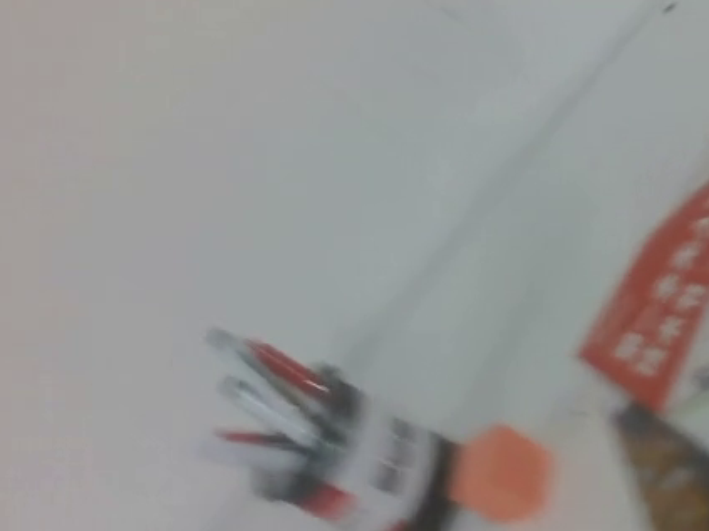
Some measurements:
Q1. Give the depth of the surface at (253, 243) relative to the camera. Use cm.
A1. around 84.7 cm

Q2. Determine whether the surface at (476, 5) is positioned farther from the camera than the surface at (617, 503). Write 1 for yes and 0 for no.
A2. 1

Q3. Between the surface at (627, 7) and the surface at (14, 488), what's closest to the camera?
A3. the surface at (627, 7)

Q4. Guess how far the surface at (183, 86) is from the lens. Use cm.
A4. around 78.0 cm

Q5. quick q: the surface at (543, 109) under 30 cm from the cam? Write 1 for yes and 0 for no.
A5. 0

